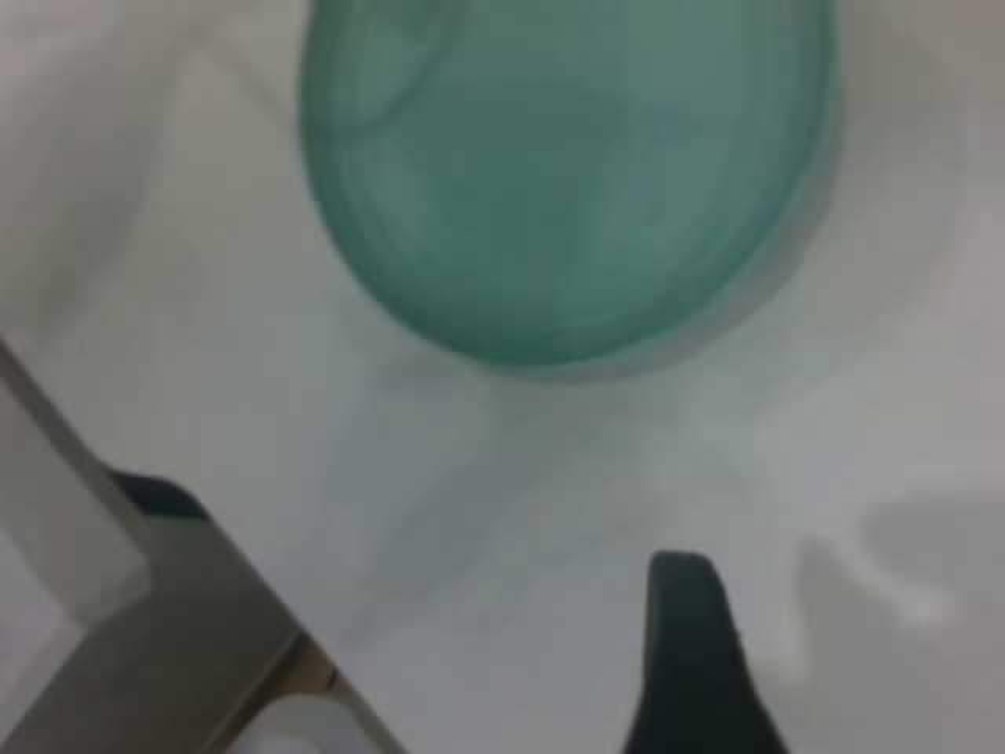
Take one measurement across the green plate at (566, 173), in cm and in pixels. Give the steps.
Real size ~ 21.5 cm
Edge pixels: (311, 190), (828, 190)
Size in the image = 828 - 311 = 517 px
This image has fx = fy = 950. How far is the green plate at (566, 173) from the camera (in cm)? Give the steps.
Distance from the camera = focal length * real size / size in the image = 950 * 21.5 / 517 = 39.5 cm
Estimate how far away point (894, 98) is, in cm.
35.1
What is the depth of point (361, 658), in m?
0.39
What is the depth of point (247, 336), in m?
0.44
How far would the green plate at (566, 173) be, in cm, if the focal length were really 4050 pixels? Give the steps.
Distance from the camera = focal length * real size / size in the image = 4050 * 21.5 / 517 = 168.4 cm
